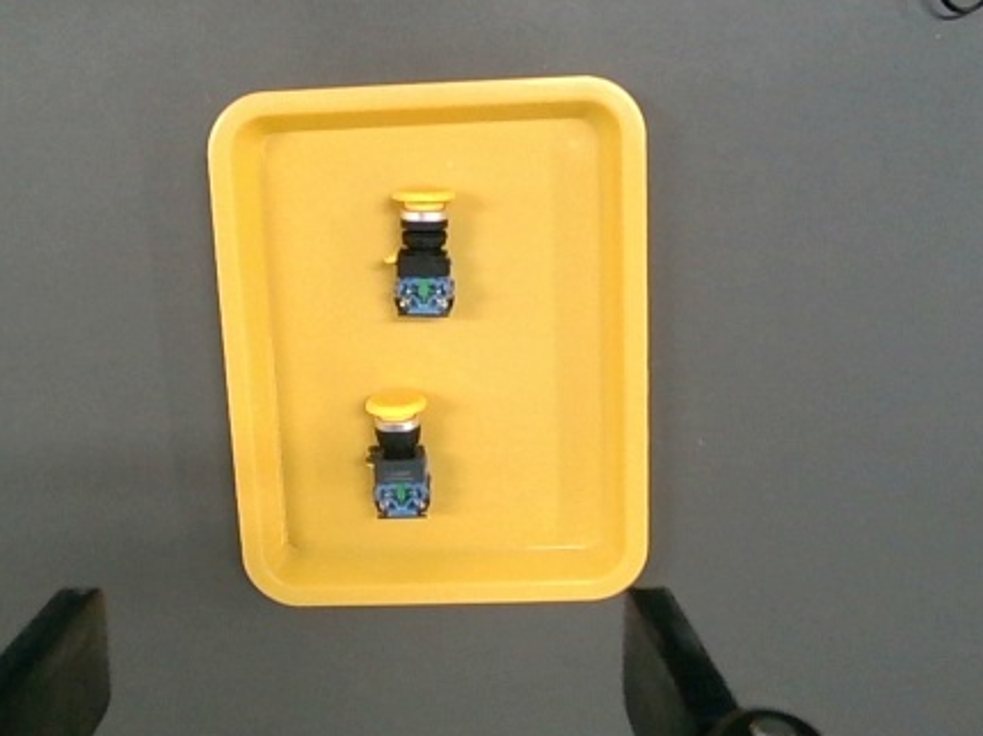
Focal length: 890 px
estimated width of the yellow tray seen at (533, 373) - 26.4 cm
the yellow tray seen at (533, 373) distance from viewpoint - 58.1 cm
